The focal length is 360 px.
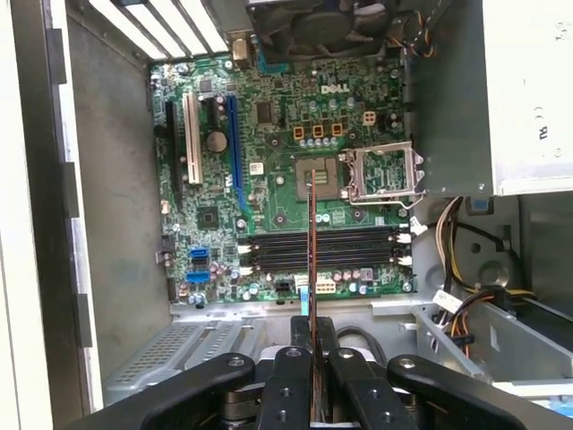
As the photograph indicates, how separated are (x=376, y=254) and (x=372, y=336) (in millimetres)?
88

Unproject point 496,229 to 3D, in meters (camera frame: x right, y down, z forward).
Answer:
(0.205, 0.011, 0.343)

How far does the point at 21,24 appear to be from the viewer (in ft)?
0.64

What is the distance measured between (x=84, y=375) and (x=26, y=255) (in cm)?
23.6

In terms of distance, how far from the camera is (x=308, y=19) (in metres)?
0.23

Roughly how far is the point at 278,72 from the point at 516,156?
22.6 cm

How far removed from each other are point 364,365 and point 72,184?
0.19m

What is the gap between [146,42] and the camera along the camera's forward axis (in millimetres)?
313

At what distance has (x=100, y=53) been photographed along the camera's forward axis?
0.28 meters

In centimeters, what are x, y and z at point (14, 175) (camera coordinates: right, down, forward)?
(-29.2, -4.7, 37.5)

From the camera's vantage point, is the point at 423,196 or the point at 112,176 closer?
the point at 112,176

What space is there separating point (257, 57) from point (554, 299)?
1.112ft

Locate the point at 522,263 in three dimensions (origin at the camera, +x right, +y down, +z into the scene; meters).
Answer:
(0.228, 0.044, 0.339)

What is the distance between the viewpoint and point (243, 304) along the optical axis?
364mm

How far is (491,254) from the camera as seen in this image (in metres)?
0.34

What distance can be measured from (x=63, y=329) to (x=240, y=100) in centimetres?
24.4

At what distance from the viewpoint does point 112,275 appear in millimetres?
273

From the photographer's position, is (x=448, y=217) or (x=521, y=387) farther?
(x=448, y=217)

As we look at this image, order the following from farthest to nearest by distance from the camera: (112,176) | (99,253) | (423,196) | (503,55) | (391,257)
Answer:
1. (391,257)
2. (423,196)
3. (112,176)
4. (99,253)
5. (503,55)

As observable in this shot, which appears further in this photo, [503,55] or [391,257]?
[391,257]

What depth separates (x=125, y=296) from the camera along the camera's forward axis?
289mm

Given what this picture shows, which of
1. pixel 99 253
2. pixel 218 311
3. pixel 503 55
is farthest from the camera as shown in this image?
pixel 218 311

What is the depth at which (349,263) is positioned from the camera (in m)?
0.34
